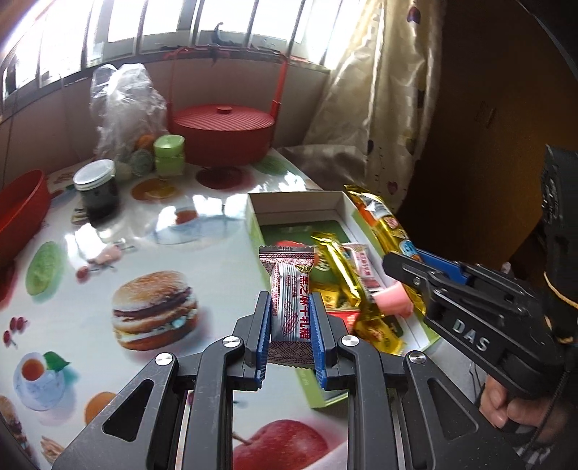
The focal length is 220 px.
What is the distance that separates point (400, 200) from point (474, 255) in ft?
1.420

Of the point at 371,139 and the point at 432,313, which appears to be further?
the point at 371,139

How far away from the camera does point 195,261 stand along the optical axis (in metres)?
0.229

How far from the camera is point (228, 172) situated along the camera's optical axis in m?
0.369

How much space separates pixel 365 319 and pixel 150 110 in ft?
1.450

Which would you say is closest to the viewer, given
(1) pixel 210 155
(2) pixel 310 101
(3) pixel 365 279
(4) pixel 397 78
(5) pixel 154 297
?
(5) pixel 154 297

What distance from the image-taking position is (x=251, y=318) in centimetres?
9.5

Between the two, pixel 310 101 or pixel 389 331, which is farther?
pixel 310 101

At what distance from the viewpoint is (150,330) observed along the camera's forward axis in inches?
6.48

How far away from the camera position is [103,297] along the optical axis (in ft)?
0.551

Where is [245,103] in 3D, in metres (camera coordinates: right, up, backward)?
(-0.114, 0.378, -0.514)

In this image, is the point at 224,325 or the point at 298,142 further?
the point at 298,142

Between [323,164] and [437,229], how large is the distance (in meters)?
0.586

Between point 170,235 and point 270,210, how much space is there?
13.3cm

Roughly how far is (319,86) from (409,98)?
29.6cm

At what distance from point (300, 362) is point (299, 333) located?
0.017 metres

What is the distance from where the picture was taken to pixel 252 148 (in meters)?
0.386

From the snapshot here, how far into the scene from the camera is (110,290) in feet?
0.577

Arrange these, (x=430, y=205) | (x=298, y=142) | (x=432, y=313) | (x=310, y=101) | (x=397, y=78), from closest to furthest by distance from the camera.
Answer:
(x=432, y=313) → (x=397, y=78) → (x=310, y=101) → (x=298, y=142) → (x=430, y=205)

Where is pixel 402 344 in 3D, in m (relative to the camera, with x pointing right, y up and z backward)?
(0.119, -0.105, -0.190)

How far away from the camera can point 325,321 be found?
0.302 ft

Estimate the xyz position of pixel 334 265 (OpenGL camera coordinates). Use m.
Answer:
(0.052, -0.025, -0.242)

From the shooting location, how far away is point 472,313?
0.205 ft
